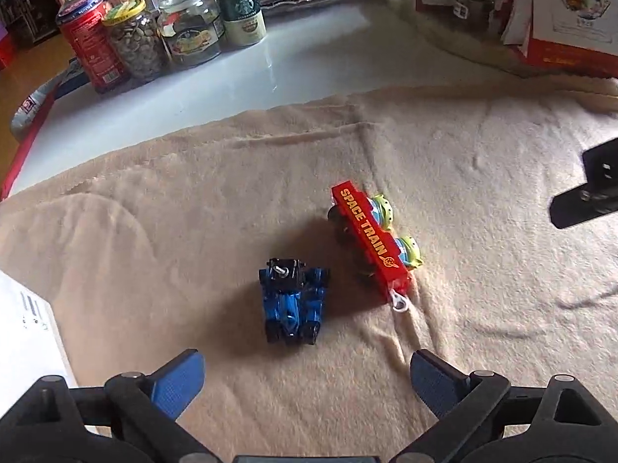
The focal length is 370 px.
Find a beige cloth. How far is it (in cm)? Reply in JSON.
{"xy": [466, 164], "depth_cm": 30.7}
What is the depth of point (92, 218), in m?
0.338
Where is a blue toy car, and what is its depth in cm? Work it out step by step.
Pixel: (292, 303)
Opposite edges: (262, 298), (324, 306)
Apparent size = sqrt((324 - 262)**2 + (306 - 298)**2) = 63 px
True size ~ 4.2 cm
Distance from the camera = focal length * true size / apparent size = 370 * 4.2 / 63 = 24.7 cm
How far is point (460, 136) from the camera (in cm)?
32.4
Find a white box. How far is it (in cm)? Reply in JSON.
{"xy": [5, 323], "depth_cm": 20.1}
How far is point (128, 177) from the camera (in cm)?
35.7
